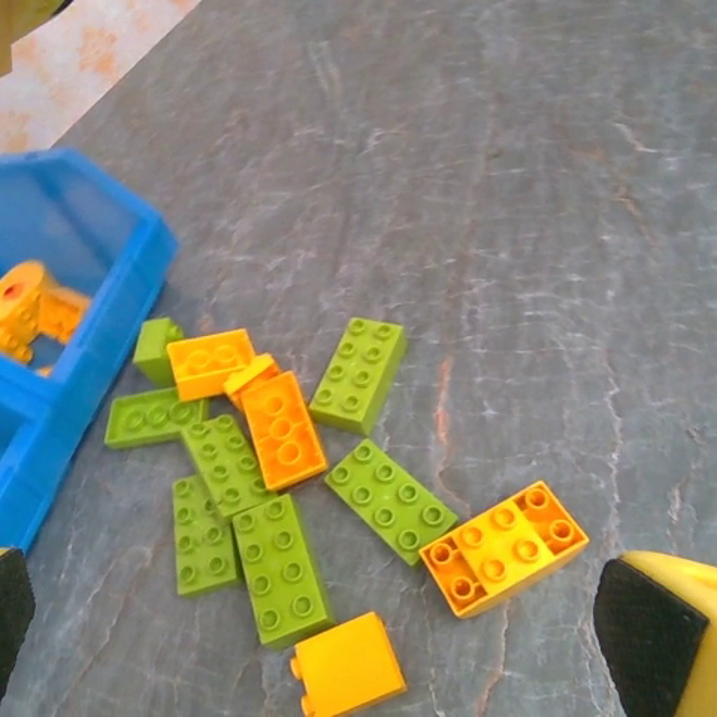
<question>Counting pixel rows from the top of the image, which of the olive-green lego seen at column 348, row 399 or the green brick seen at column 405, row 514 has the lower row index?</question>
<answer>The olive-green lego.</answer>
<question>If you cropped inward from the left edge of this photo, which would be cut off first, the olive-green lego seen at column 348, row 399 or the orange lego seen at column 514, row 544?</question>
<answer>The olive-green lego.</answer>
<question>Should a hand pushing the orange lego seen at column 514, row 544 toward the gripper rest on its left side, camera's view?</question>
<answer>No.</answer>
